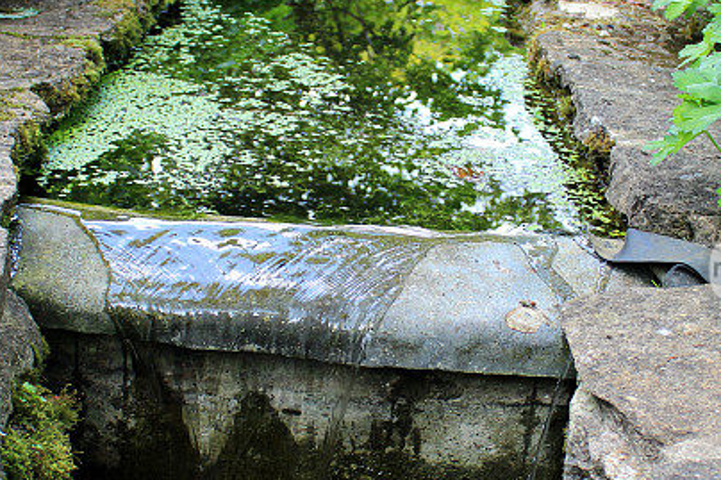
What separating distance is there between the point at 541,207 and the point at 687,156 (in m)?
0.46

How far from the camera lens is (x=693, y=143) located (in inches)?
114

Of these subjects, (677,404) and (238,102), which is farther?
(238,102)

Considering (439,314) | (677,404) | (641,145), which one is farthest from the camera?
(641,145)

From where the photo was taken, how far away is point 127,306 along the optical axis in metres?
2.22

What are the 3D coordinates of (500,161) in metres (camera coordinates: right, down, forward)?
(0.45, -0.25, 3.11)

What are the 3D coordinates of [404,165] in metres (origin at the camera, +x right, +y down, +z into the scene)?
(0.14, -0.23, 3.02)

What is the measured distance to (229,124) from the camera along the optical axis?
126 inches

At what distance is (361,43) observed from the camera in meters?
4.00

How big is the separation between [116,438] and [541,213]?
1334 mm

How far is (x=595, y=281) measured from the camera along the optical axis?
2350 mm

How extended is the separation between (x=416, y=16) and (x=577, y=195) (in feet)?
5.82

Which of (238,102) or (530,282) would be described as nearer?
(530,282)

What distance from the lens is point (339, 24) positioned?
4.20m

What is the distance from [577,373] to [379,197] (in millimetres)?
935

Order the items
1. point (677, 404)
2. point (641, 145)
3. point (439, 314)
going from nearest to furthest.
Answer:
point (677, 404) → point (439, 314) → point (641, 145)

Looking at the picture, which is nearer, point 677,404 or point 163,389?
point 677,404

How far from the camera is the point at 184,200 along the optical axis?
107 inches

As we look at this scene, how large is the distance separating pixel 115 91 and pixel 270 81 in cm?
55

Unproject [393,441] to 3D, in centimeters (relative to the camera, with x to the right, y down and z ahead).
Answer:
(8, 49, 233)

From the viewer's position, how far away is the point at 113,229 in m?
2.41

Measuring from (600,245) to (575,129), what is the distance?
880mm

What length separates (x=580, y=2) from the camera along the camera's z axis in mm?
4448
